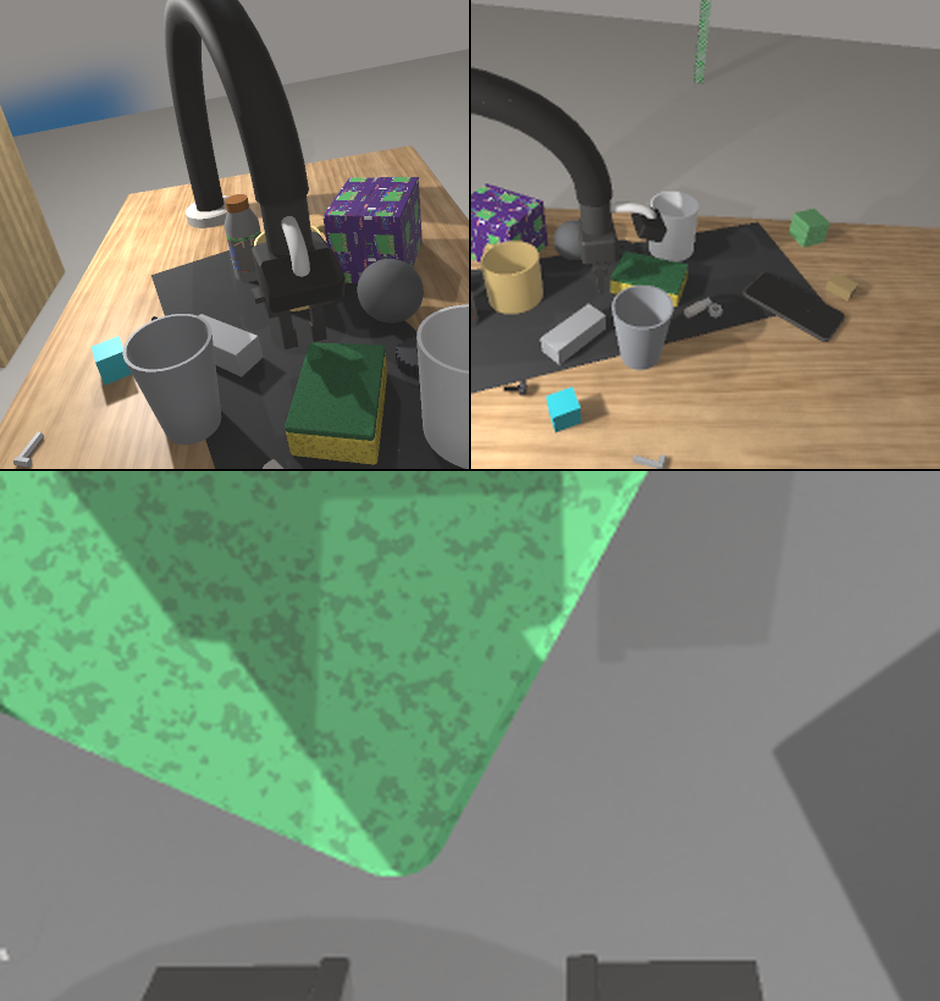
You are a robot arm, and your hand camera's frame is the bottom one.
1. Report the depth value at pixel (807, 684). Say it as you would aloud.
Fourteen centimetres.
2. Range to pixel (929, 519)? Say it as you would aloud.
Thirteen centimetres.
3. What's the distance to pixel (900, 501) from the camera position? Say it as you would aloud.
Thirteen centimetres.
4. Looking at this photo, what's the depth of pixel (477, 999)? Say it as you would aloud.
Fifteen centimetres.
